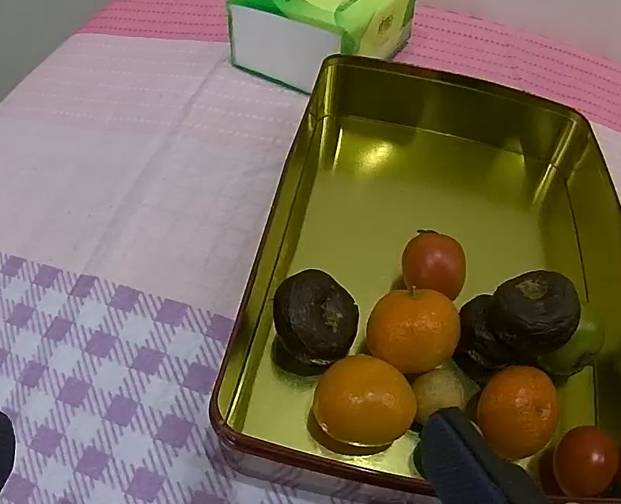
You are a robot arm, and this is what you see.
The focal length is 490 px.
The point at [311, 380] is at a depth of 20.8 cm.
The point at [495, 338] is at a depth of 19.4 cm.
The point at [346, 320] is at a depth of 20.6 cm.
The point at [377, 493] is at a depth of 17.9 cm.
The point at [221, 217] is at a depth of 26.2 cm.
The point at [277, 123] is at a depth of 31.6 cm.
